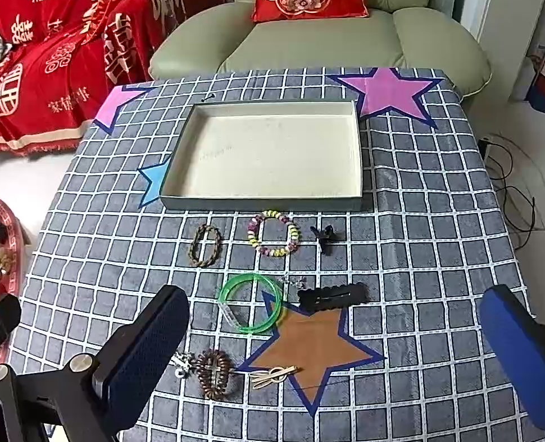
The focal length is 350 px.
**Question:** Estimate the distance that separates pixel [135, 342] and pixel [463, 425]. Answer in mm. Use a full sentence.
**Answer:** A straight line from pixel [135, 342] to pixel [463, 425] would be 380 mm long.

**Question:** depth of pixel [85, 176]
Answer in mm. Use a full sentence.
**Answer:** Pixel [85, 176] lies at roughly 584 mm from the camera.

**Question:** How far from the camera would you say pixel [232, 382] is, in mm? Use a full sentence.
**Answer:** Pixel [232, 382] sits 371 mm from the camera.

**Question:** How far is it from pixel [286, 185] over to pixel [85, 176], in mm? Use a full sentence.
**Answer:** The distance of pixel [286, 185] from pixel [85, 176] is about 386 mm.

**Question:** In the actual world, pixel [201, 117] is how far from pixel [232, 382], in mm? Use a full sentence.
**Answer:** The direct distance between pixel [201, 117] and pixel [232, 382] works out to 455 mm.

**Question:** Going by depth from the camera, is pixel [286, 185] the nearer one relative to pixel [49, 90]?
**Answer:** yep

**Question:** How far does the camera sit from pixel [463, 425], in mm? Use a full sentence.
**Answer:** The picture puts pixel [463, 425] at a depth of 297 mm.

